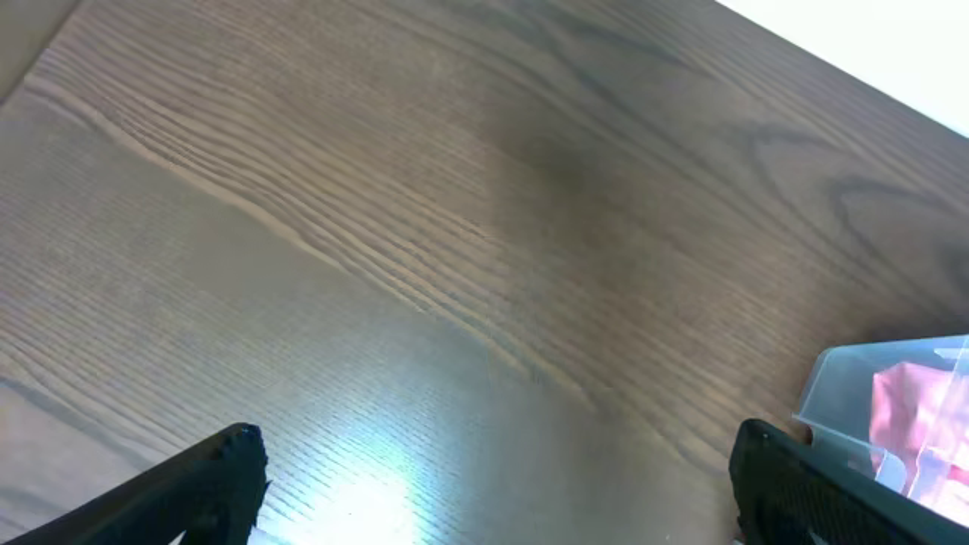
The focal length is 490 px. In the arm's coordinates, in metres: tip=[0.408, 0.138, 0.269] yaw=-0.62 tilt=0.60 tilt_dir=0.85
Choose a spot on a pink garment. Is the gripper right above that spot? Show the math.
Pink garment: at (919, 394)
Going straight down, the gripper lands at: (458, 370)
Error right in the image ≈ 0.301 m
Error up in the image ≈ -0.010 m
Image right, in the arm's axes = (cos(yaw), sin(yaw)) = (cos(-0.62), sin(-0.62)) = (0.814, -0.581)
Image up, in the arm's axes = (-sin(yaw), cos(yaw)) = (0.581, 0.814)
Move = error right · image right + error up · image up = 0.301 · (0.814, -0.581) + (-0.010) · (0.581, 0.814) = (0.239, -0.183) m
New position = tip + move = (0.408, 0.138) + (0.239, -0.183) = (0.647, -0.045) m
Distance to move = √(0.239² + (-0.183)²) = 0.301 m
Lined up (within 0.02 m)? 0.301 ≥ 0.02, so no
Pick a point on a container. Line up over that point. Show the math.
Container: at (913, 468)
Going straight down, the gripper lands at: (458, 370)
Error right in the image ≈ 0.286 m
Error up in the image ≈ -0.055 m
Image right, in the arm's axes = (cos(yaw), sin(yaw)) = (cos(-0.62), sin(-0.62)) = (0.814, -0.581)
Image up, in the arm's axes = (-sin(yaw), cos(yaw)) = (0.581, 0.814)
Move = error right · image right + error up · image up = 0.286 · (0.814, -0.581) + (-0.055) · (0.581, 0.814) = (0.201, -0.211) m
New position = tip + move = (0.408, 0.138) + (0.201, -0.211) = (0.609, -0.073) m
Distance to move = √(0.201² + (-0.211)²) = 0.291 m
Lined up to begin with (within 0.02 m)? 0.291 ≥ 0.02, so no
